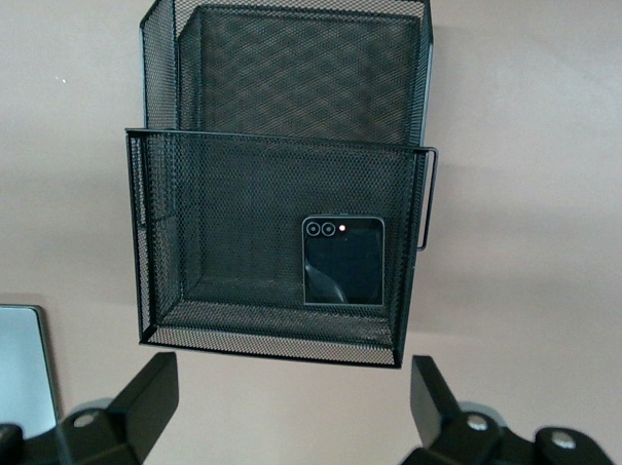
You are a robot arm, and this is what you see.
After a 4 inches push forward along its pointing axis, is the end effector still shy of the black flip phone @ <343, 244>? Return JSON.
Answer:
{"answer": true}
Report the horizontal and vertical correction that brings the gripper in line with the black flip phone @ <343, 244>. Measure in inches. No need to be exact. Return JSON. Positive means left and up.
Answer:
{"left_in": -1, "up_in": 1}
